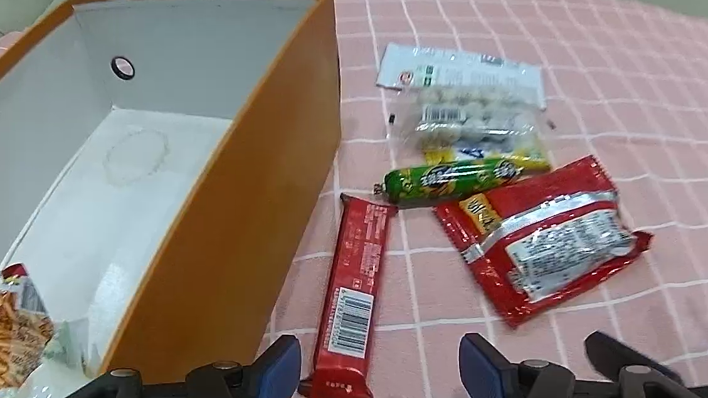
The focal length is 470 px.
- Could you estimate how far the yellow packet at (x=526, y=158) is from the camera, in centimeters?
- Close to 30.0 cm.
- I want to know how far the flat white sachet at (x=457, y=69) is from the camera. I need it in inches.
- It's roughly 14.4 in from the lens.
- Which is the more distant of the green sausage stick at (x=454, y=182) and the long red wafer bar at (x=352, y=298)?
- I think the green sausage stick.
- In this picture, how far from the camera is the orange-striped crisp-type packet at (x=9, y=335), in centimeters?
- About 17.3 cm from the camera.
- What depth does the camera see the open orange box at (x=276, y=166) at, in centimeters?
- I'd estimate 20.8 cm.
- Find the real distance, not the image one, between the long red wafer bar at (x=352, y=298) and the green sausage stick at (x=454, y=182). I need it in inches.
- 3.9 in
